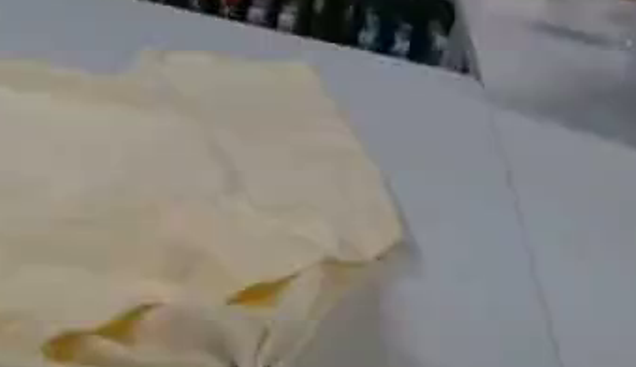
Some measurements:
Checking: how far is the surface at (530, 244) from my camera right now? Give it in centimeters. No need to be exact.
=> 43 centimeters
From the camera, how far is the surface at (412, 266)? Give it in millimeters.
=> 379 millimeters
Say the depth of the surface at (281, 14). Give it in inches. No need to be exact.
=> 58 inches
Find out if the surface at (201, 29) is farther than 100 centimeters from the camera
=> no
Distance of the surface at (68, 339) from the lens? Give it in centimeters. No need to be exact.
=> 25 centimeters
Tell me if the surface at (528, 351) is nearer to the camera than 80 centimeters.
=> yes
